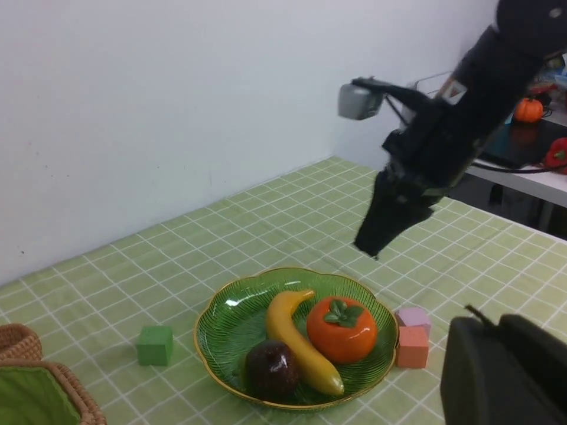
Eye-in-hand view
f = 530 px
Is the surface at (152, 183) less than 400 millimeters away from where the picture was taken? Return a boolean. False
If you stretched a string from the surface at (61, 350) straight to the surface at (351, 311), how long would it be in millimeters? 351
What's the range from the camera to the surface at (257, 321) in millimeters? 682
